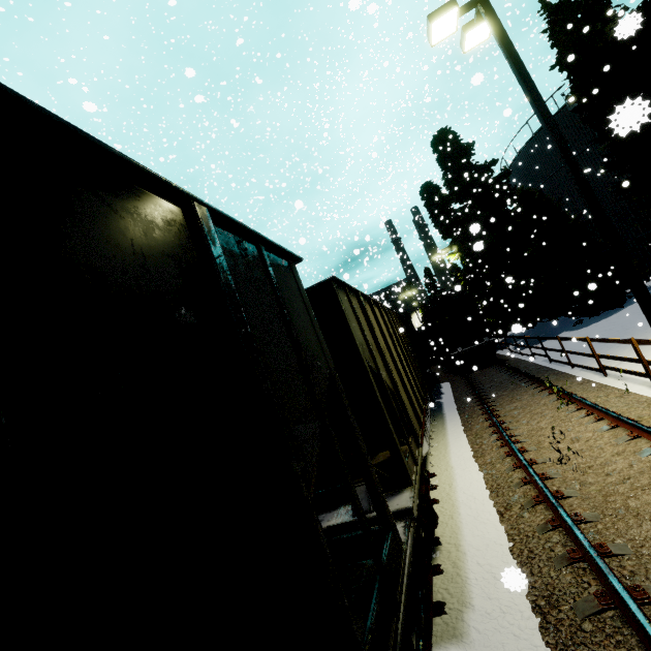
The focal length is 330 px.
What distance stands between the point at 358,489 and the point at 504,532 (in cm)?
277

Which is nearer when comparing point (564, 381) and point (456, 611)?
point (456, 611)

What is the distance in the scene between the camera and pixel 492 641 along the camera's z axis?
3.41 m

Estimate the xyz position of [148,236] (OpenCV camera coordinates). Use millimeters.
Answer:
(-805, -408, 1501)

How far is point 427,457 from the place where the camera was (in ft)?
29.4

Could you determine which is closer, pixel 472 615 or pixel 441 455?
pixel 472 615

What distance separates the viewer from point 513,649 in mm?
3267

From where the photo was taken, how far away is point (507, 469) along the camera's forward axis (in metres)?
6.77

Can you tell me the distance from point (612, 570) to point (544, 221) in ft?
67.1

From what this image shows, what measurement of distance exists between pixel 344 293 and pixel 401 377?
8.50ft

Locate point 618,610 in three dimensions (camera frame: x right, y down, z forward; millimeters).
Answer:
(2828, 2745, 3198)

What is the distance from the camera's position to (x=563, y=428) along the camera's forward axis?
303 inches

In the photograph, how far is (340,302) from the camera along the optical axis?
4.50 meters

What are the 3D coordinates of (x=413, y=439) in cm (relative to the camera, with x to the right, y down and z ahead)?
(146, 188, 548)

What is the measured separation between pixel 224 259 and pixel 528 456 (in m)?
7.70

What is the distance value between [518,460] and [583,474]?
1330 millimetres

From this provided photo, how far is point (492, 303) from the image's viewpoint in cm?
2820

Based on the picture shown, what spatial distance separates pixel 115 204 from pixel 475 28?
10.6m

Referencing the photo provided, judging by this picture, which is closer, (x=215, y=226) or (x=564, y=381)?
(x=215, y=226)

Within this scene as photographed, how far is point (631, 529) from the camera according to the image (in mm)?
4095

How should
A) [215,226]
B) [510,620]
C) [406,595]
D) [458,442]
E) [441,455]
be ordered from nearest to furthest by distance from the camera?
[215,226], [406,595], [510,620], [441,455], [458,442]

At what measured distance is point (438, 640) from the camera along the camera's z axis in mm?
3582

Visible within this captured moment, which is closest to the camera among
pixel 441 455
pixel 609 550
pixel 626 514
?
pixel 609 550
